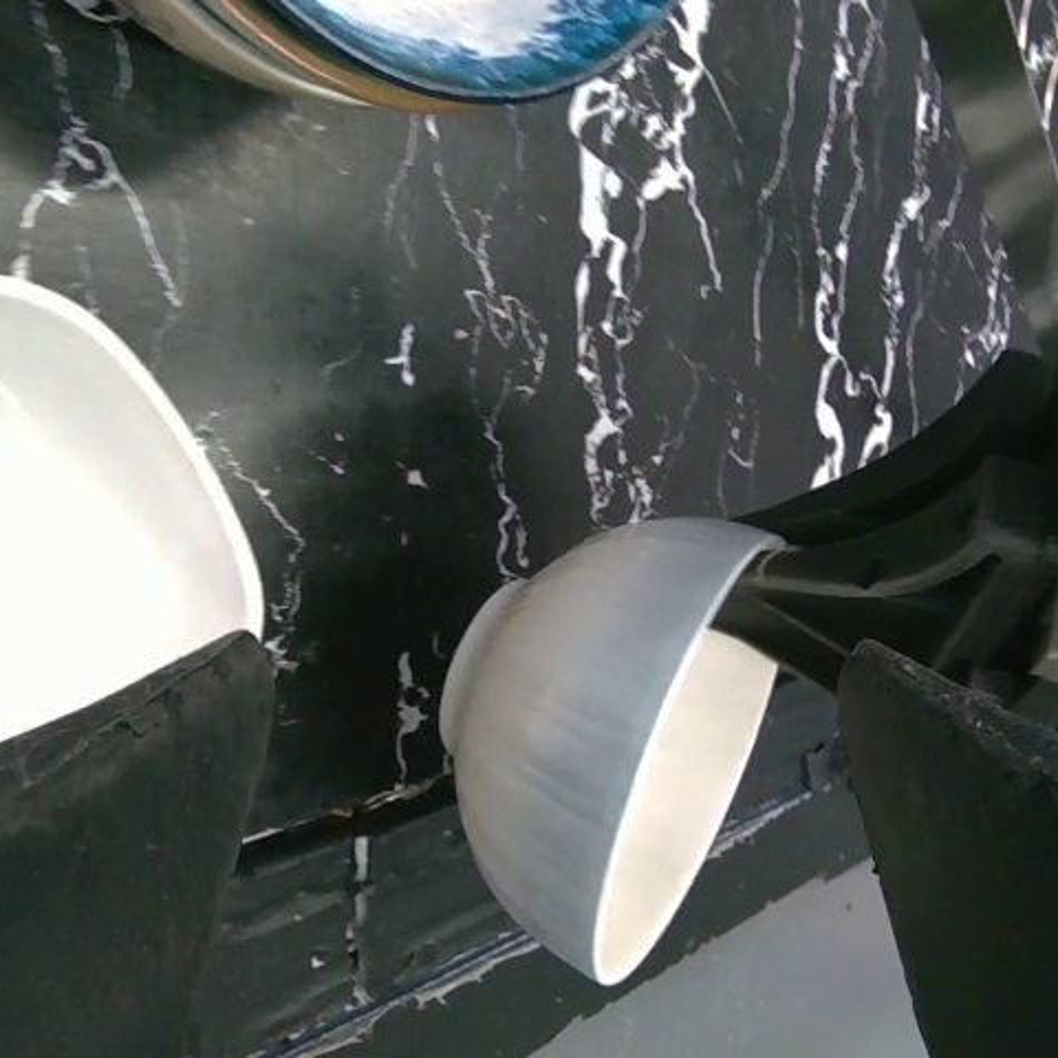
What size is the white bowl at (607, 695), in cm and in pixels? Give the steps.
True span ≈ 10.0 cm
Edges: (518, 921), (674, 519)
Apparent span = √((674 − 518)² + (921 − 519)²) = 431 px
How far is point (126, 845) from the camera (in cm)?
10.0
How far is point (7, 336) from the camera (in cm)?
16.0
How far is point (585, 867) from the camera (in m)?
0.197
